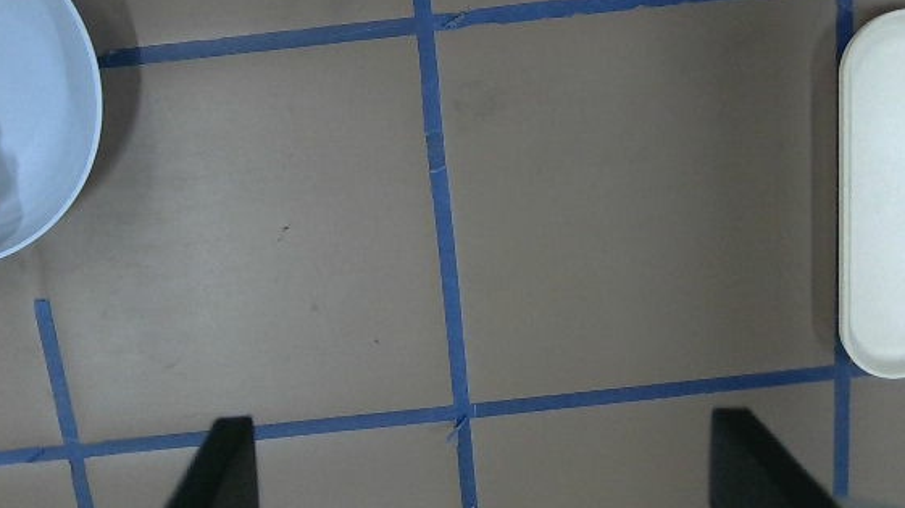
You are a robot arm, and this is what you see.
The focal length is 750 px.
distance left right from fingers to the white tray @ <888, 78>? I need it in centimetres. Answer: Just about 25.3 centimeters to the right.
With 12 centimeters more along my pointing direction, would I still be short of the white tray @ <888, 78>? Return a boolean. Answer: True
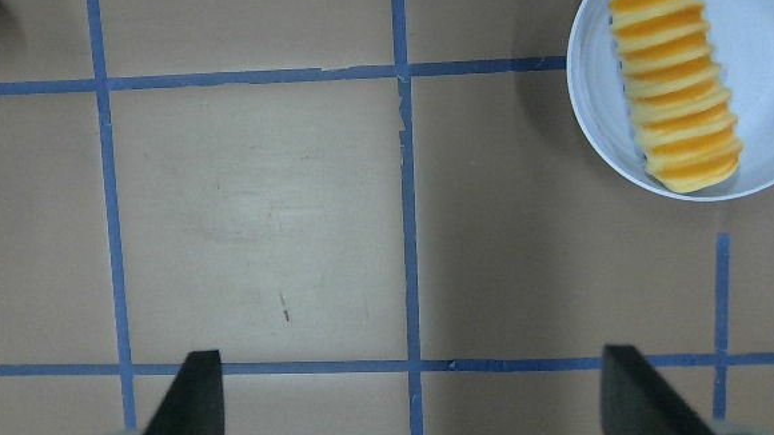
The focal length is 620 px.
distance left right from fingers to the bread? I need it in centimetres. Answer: Just about 20.8 centimeters to the right.
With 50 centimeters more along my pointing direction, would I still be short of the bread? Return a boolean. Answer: False
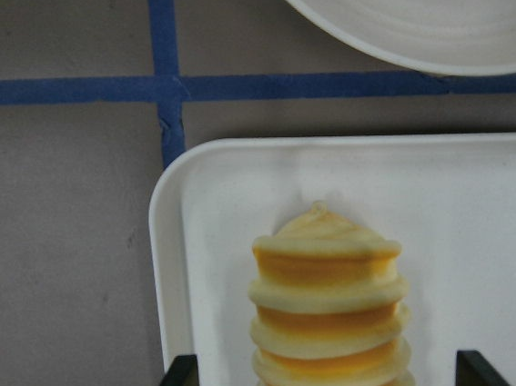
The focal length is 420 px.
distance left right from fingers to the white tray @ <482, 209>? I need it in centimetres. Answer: Just about 7.1 centimeters to the right.
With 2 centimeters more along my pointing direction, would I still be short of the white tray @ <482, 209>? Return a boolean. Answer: True
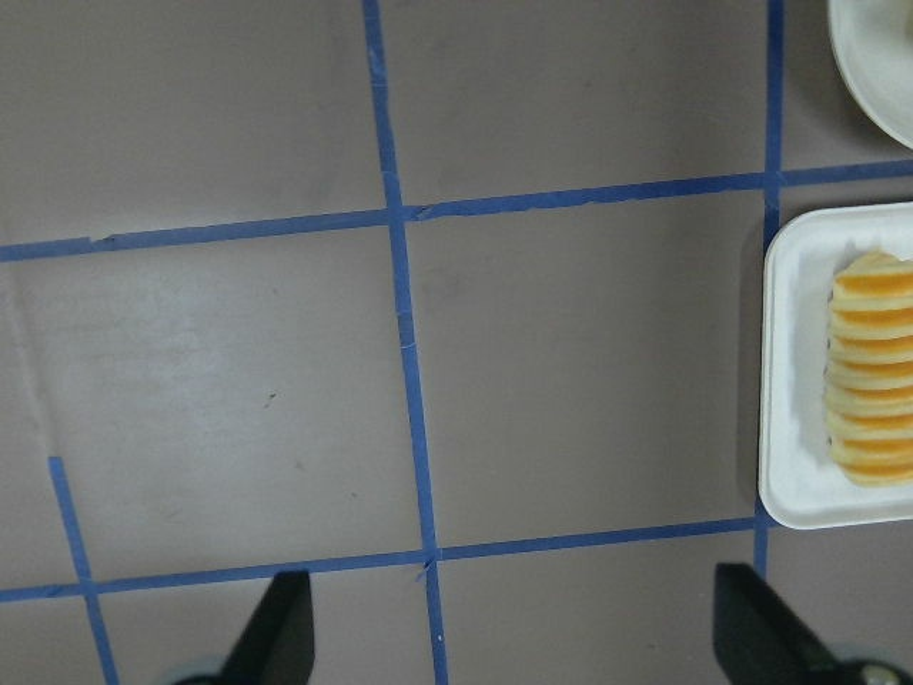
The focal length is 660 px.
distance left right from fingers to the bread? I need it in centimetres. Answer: Just about 23.8 centimeters to the right.
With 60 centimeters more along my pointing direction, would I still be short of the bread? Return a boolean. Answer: False
